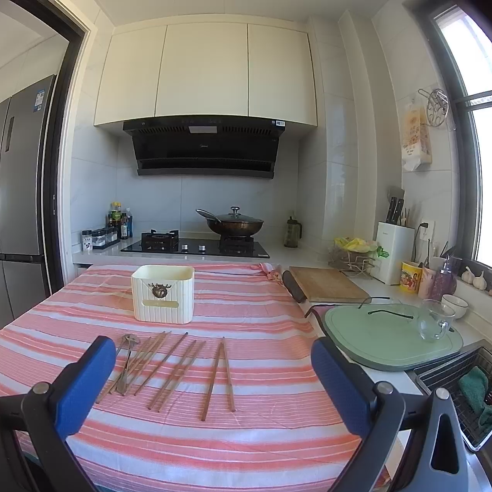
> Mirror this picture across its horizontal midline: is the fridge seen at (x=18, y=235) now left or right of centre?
left
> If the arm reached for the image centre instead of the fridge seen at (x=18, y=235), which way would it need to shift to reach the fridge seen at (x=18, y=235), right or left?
left
